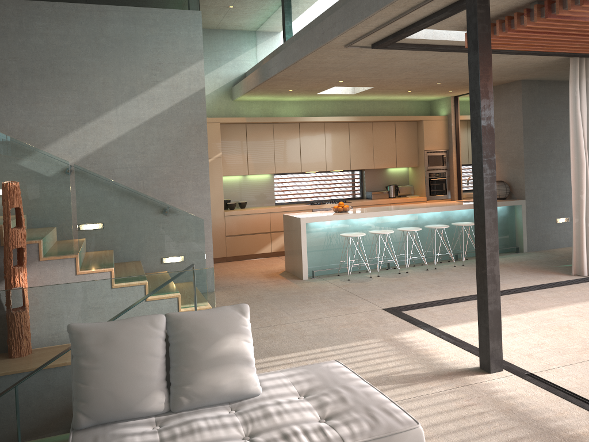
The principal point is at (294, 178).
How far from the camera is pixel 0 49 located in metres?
6.03

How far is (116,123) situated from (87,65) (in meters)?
0.79

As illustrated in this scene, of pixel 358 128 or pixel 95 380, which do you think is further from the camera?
pixel 358 128

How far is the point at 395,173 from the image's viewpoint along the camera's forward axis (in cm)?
1089

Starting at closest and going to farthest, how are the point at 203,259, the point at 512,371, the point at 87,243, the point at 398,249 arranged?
1. the point at 512,371
2. the point at 87,243
3. the point at 203,259
4. the point at 398,249

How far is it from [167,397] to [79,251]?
2920 mm

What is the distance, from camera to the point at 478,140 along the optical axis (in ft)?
12.6

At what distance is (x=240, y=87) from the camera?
909cm

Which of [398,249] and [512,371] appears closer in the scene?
[512,371]

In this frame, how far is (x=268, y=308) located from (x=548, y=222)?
5.64 meters

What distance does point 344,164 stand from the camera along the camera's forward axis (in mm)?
10057

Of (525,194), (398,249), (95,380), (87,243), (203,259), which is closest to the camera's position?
(95,380)

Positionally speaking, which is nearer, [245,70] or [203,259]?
[203,259]

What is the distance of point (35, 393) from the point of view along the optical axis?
3.07 m

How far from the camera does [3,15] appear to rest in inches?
238

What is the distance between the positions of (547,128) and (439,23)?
16.5 ft

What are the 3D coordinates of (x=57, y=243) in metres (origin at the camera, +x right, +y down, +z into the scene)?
(-2.35, 0.64, 5.04)

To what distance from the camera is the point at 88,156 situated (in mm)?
6368

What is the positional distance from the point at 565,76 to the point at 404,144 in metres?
3.18

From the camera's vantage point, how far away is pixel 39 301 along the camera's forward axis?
3076mm

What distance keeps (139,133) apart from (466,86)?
19.0 feet

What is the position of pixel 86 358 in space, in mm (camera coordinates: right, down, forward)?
(-1032, 895, 2523)

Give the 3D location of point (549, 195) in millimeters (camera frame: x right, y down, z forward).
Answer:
(4462, 309, 8891)
